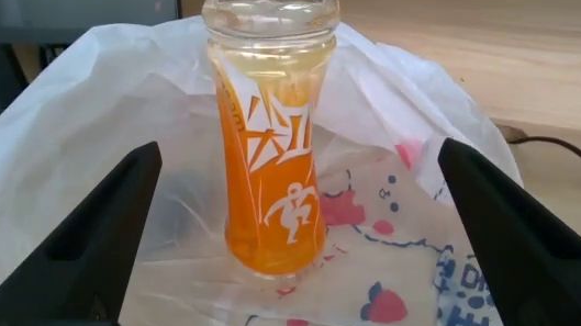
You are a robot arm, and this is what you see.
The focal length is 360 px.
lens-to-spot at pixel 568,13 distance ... 380 millimetres
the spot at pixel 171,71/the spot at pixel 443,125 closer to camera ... the spot at pixel 171,71
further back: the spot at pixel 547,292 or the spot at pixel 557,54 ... the spot at pixel 557,54
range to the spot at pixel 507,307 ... 86 millimetres
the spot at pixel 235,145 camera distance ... 188 millimetres
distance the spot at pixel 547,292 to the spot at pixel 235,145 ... 144 millimetres
